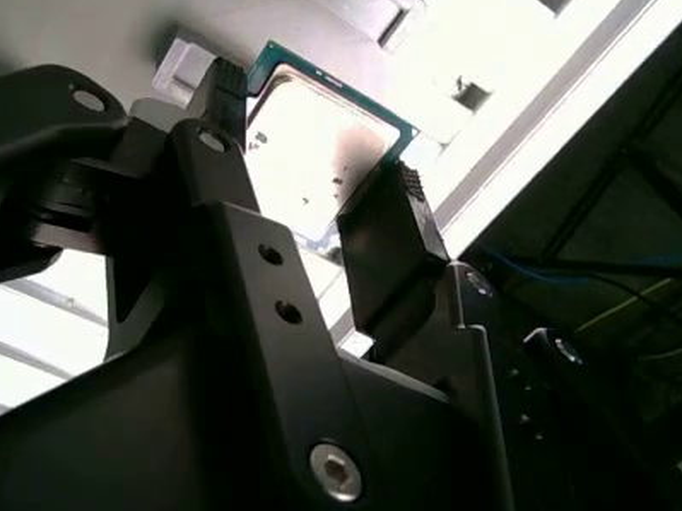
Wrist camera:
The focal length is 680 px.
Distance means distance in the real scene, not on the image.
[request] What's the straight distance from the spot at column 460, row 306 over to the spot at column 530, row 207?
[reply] 120.1 cm
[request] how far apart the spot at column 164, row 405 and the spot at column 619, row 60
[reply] 21.8 cm
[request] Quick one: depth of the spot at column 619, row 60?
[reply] 24.0 cm
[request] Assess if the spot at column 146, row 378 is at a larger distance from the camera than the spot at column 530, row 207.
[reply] No
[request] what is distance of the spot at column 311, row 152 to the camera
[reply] 15.2 cm
